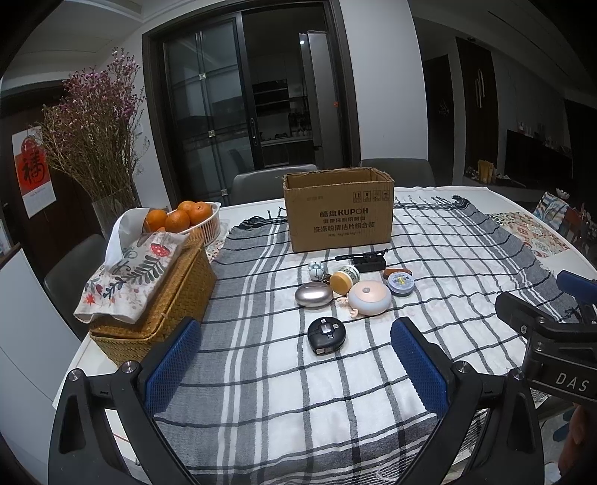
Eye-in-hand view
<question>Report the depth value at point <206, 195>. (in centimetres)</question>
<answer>179.9 cm</answer>
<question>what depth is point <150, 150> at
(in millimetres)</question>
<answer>1430 mm</answer>
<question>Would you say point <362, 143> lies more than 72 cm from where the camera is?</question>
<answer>yes</answer>
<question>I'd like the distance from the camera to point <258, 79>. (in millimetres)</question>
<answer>2761 mm</answer>
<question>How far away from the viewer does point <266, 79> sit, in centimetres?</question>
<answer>277.1 cm</answer>
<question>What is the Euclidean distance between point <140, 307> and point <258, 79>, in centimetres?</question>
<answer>375.5 cm</answer>
